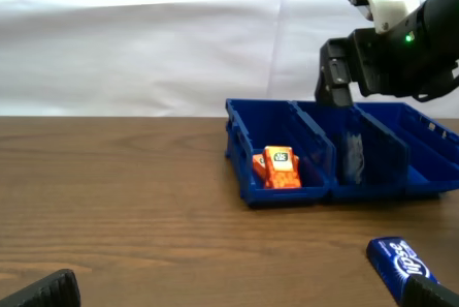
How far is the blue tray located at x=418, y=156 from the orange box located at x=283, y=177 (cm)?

Approx. 24 cm

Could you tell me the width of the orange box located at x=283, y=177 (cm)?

Approx. 4 cm

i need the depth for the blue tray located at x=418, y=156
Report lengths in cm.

Approx. 50 cm

